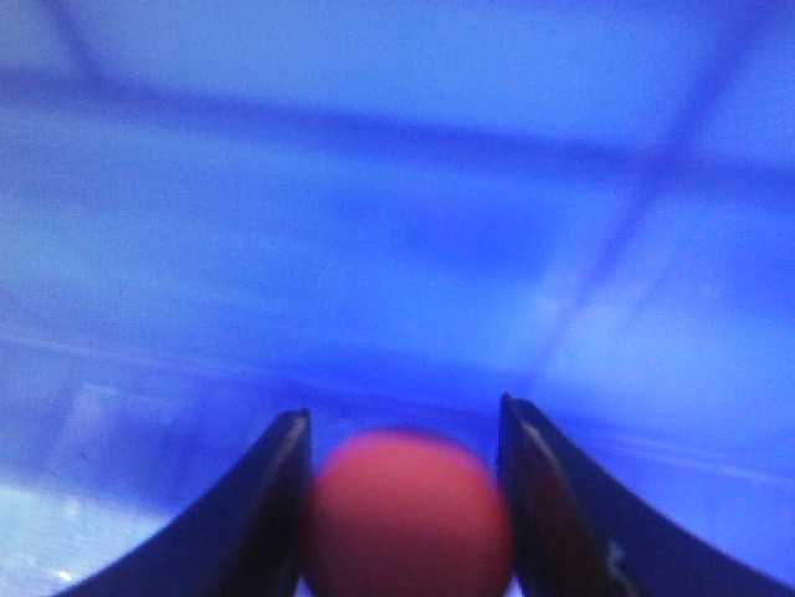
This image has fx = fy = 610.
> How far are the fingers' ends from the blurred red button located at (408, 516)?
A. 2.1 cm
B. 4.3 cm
A.
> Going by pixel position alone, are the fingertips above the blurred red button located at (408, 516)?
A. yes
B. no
A.
